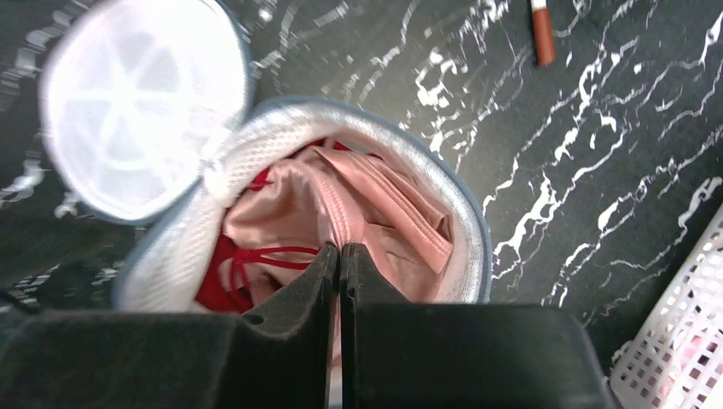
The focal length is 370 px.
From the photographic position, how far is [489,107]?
0.951 feet

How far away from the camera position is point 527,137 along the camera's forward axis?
0.295 m

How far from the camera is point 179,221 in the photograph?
0.189m

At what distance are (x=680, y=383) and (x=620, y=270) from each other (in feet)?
0.302

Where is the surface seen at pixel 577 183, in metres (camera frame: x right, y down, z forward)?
(0.178, -0.020, 0.303)

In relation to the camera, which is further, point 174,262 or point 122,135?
point 122,135

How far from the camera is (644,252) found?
315 millimetres

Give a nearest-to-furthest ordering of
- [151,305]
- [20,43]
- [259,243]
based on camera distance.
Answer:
[151,305] < [259,243] < [20,43]

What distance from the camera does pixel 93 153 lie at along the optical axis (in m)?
0.267

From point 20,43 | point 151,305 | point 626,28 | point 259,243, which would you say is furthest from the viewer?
point 626,28

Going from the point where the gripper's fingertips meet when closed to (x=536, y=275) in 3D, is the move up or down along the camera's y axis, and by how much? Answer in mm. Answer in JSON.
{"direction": "down", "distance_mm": 39}

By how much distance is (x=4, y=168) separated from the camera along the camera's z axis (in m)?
0.267

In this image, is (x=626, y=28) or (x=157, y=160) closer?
(x=157, y=160)

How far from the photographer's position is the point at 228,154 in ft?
0.618

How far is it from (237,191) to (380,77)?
149mm

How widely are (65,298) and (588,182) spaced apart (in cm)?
42.6

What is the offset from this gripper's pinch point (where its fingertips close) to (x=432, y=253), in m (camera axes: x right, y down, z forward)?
(0.043, 0.005, 0.033)

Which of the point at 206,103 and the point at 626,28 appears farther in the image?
the point at 626,28

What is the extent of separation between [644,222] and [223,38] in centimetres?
37.0

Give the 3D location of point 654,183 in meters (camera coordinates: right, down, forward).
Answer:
(0.246, -0.021, 0.308)

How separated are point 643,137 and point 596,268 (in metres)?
0.116

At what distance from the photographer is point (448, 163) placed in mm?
292

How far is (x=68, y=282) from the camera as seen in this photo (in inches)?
11.01

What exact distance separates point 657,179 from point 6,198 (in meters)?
0.512

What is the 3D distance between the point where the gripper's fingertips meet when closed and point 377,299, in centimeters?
6.4

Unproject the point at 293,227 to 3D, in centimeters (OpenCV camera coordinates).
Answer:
(-3.8, 1.0, 20.6)

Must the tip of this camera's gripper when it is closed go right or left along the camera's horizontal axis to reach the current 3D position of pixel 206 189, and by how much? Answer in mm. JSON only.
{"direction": "left", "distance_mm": 72}
